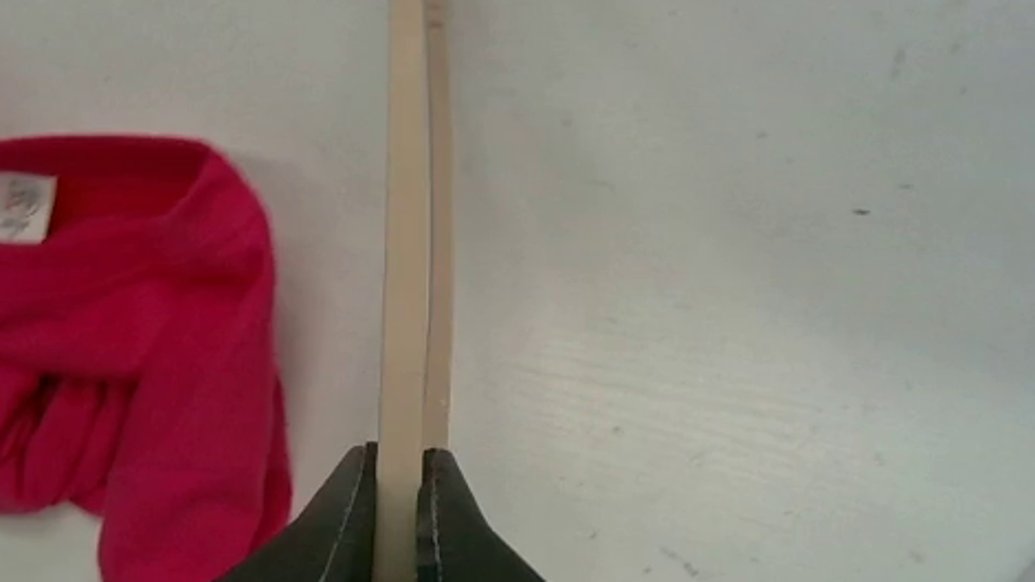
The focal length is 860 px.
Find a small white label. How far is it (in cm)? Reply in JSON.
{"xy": [23, 196], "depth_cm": 33.7}
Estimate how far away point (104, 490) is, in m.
0.36
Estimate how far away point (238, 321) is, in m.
0.33
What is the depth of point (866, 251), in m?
0.35
